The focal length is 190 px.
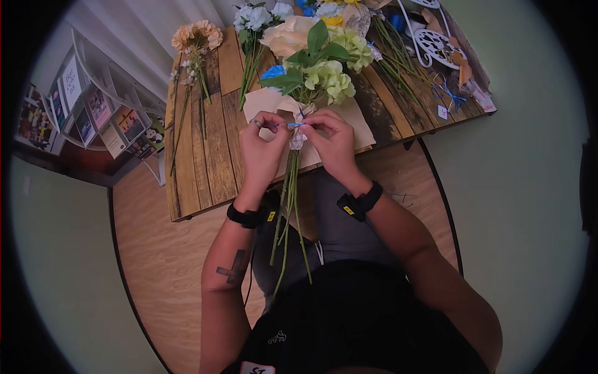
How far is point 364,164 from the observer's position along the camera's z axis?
103.1cm

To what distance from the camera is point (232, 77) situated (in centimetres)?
52.1

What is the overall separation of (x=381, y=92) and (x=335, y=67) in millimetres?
232

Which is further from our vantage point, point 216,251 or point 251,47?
point 251,47

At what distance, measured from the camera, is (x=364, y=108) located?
17.46 inches

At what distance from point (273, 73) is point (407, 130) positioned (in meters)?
0.352

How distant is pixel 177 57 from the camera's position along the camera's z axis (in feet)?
2.009

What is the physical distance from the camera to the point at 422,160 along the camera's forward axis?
1102 mm

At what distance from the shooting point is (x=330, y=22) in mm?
382

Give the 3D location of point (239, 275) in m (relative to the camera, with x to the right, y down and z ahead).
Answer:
(-0.133, 0.184, 0.350)

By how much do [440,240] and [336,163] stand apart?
112.2 cm

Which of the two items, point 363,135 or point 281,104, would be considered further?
point 363,135

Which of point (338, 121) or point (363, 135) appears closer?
point (338, 121)

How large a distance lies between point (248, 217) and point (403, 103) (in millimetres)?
481

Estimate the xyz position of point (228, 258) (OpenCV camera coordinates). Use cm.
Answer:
(-14.5, 13.9, 33.4)

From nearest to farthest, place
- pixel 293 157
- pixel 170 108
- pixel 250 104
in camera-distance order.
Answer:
1. pixel 293 157
2. pixel 250 104
3. pixel 170 108

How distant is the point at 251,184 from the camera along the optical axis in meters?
0.328

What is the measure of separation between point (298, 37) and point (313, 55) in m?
0.047

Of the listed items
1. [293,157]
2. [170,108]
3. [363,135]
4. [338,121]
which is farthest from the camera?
[170,108]

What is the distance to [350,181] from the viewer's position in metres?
0.346

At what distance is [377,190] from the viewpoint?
0.352 metres

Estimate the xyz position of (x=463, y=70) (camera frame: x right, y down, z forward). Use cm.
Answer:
(51.3, -37.3, 36.3)

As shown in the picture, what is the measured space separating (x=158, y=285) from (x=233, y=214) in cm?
163.8
